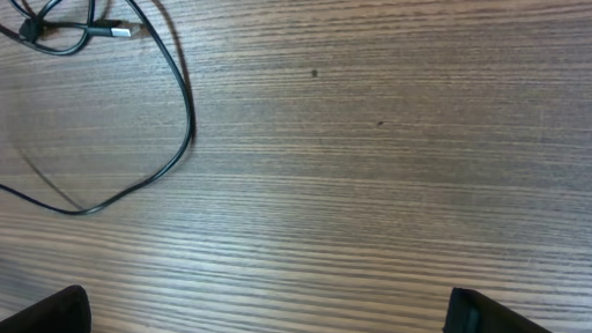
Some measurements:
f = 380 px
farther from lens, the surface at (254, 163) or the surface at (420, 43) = the surface at (254, 163)
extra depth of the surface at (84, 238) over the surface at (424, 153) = 0.08 metres
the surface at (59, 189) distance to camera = 0.28 metres
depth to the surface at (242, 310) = 0.28 metres
